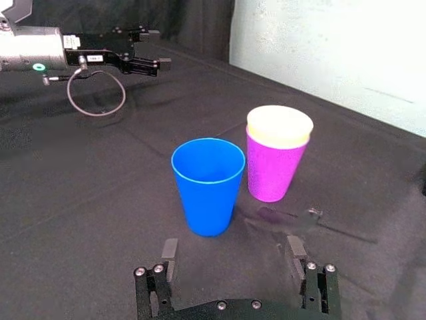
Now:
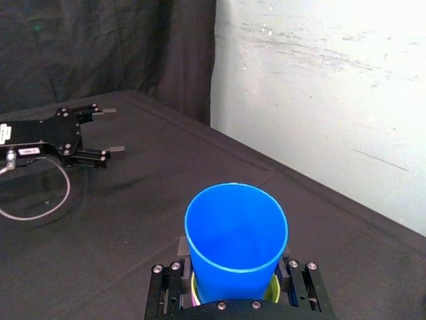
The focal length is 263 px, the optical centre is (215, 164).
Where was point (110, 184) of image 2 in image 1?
[152, 102]
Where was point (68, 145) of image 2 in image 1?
[126, 53]
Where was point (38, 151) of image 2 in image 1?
[101, 59]
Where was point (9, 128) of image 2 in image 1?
[78, 38]
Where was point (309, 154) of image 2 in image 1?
[322, 96]
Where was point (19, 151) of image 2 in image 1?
[87, 57]
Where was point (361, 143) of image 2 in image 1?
[371, 81]
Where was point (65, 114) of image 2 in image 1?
[119, 31]
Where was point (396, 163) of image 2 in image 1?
[403, 97]
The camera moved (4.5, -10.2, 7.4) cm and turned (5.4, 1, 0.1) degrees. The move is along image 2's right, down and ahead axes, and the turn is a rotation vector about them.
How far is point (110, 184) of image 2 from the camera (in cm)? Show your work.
Same point in image 1: (152, 102)
Lens distortion: small
With the camera's turn undone = (152, 102) rotated by (-5.4, -1, -0.1) degrees = (148, 128)
Shift in y = 128 − 184 = -56 px
Pixels from centre = 128 − 164 = -36 px
Depth = (focal length × move down − pixels from centre × move ahead) / shift = (263 × (-10.2) − (-36) × 7.4) / (-56) = (-2682.6 − (-266.4)) / (-56) = -2416.2 / (-56) = 43.1 cm
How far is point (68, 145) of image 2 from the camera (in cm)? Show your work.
Same point in image 1: (126, 53)
Lens distortion: small
With the camera's turn undone = (126, 53) rotated by (-5.4, -1, -0.1) degrees = (124, 81)
Shift in y = 81 − 145 = -64 px
Pixels from centre = 81 − 164 = -83 px
Depth = (focal length × move down − pixels from centre × move ahead) / shift = (263 × (-10.2) − (-83) × 7.4) / (-64) = (-2682.6 − (-614.2)) / (-64) = -2068.4 / (-64) = 32.3 cm
